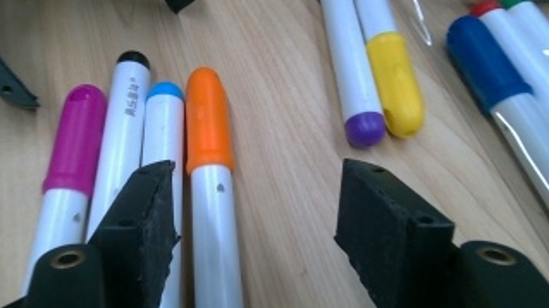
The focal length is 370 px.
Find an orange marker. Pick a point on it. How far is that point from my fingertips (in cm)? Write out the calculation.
Where the fingertips would meet: at (254, 190), depth ≈ 11.2 cm
Orange marker: at (219, 291), depth ≈ 11.2 cm
Ahead = object depth − fingertip depth = 11.2 − 11.2 = 0.0 cm
Right of the fingertips ≈ -1.0 cm
Down from the fingertips ≈ 3.0 cm
Distance = √(ahead² + right² + down²) = √(0.0² + (-1.0)² + 3.0²) = 3.2 cm
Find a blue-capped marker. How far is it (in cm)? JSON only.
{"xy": [499, 88], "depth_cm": 15.0}
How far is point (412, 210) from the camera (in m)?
0.071
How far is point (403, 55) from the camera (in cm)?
15.5
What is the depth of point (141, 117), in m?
0.142
